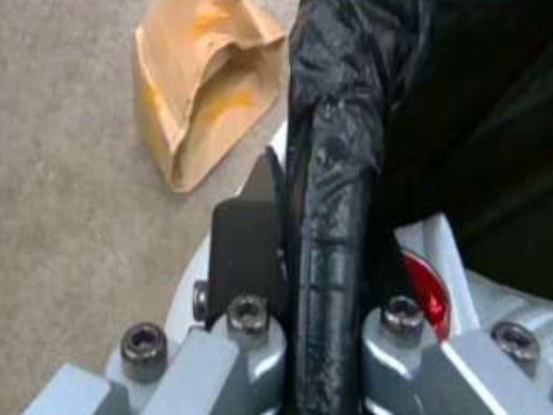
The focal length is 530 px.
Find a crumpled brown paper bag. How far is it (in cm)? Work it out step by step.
Position in the image: (200, 85)
Endpoints: (140, 23), (249, 131)
Apparent size = √((249 − 140)² + (131 − 23)²) = 153 px
Actual size ≈ 13.9 cm
Distance = focal length × actual size / apparent size = 530 × 13.9 / 153 = 48.2 cm
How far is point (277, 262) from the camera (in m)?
0.107
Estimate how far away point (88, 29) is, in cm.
55.5
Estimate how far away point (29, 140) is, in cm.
49.3
